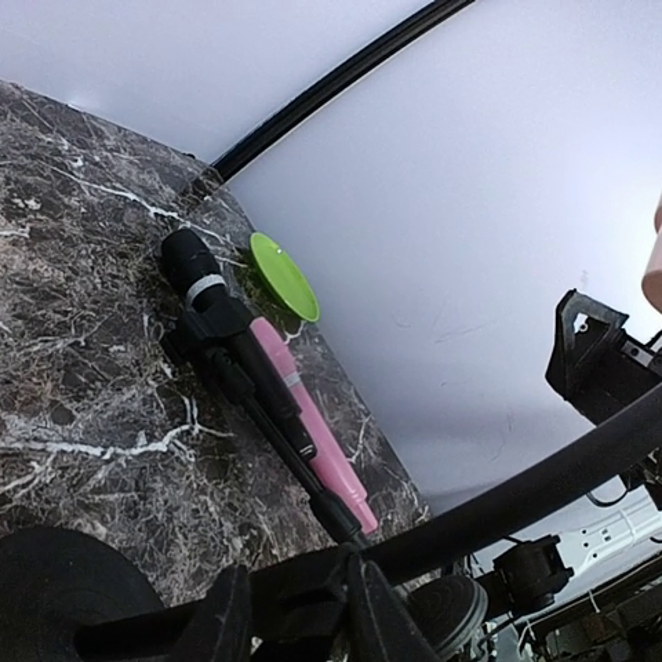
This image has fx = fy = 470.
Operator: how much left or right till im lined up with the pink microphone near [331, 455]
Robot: 1.4 in right.
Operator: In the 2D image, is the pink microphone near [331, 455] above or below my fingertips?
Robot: Above.
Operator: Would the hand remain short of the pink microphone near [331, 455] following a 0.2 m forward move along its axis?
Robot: Yes.
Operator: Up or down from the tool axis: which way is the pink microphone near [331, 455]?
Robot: Down.
